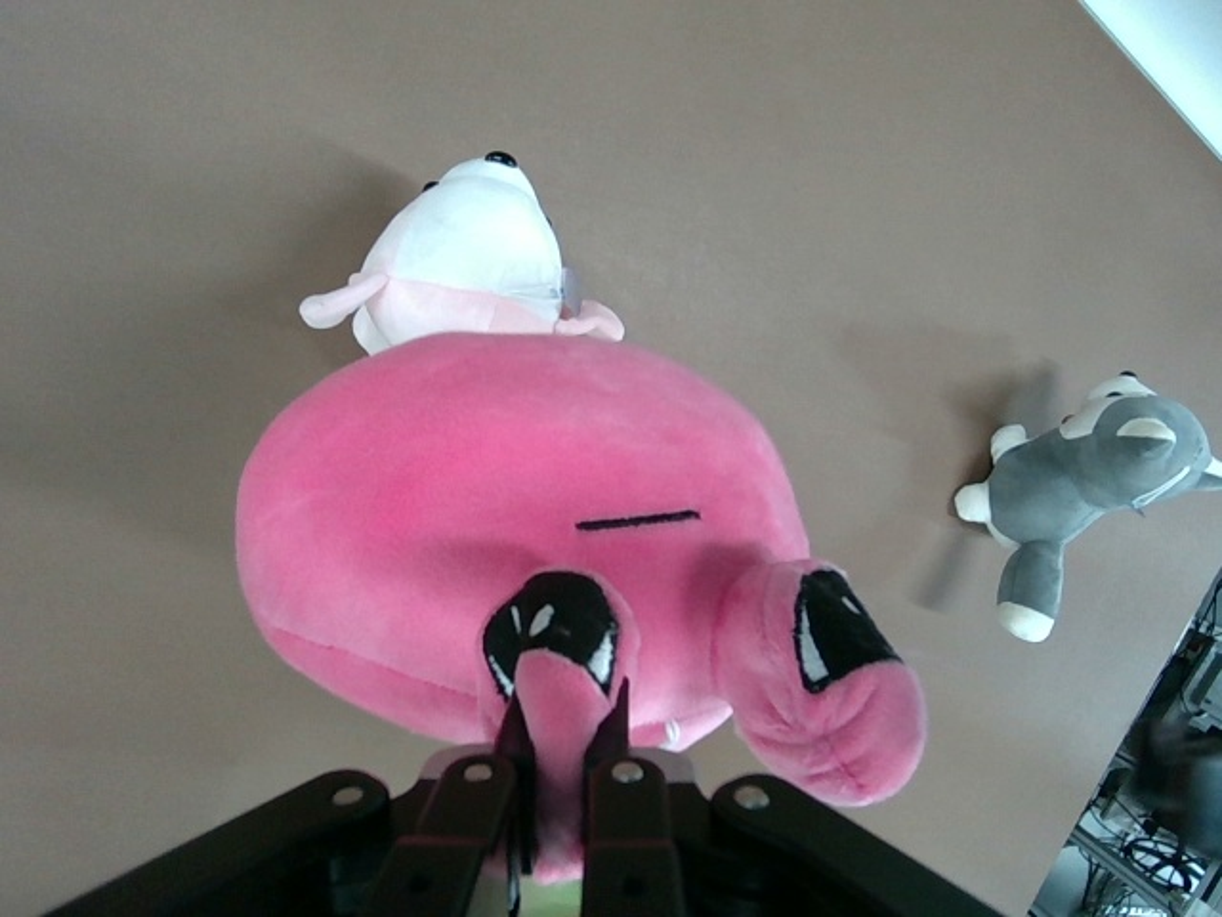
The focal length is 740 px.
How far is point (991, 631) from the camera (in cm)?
84.2
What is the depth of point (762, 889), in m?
0.106
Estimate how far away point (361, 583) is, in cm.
18.2
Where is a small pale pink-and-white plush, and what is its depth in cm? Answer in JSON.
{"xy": [468, 258], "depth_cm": 35.6}
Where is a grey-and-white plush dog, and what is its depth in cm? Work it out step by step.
Position in the image: (1089, 488)
Edges: (1005, 547), (1177, 401)
Span in pixels = √((1177 - 1005)² + (547 - 401)²) = 226 px
Real span ≈ 19.6 cm
Distance = focal length × real span / span in pixels = 740 × 19.6 / 226 = 64.2 cm
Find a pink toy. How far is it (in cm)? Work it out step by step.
Position in the image: (516, 516)
Edges: (389, 721), (788, 477)
Span in pixels = √((788 - 389)² + (721 - 477)²) = 468 px
Real span ≈ 13.0 cm
Distance = focal length × real span / span in pixels = 740 × 13.0 / 468 = 20.6 cm
